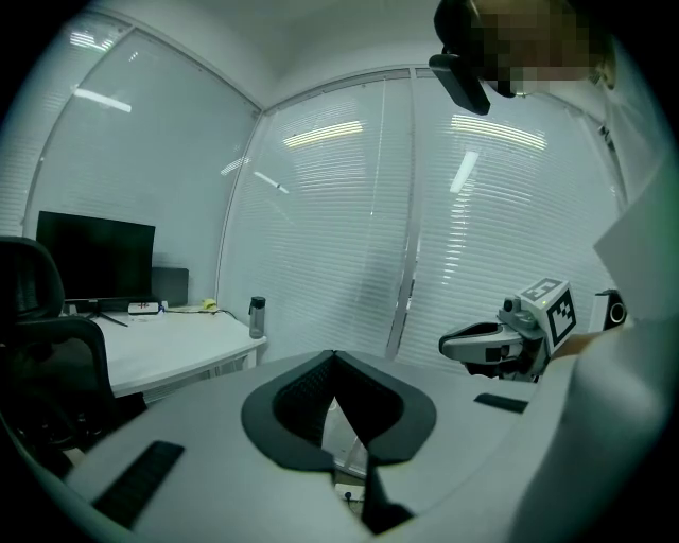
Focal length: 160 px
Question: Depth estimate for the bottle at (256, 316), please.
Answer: around 70.5 centimeters

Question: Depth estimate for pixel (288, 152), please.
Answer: around 82.0 centimeters

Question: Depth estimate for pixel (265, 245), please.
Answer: around 84.7 centimeters

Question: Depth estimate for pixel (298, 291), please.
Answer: around 74.7 centimeters

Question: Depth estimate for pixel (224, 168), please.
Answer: around 87.8 centimeters

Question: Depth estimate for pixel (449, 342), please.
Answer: around 16.8 centimeters

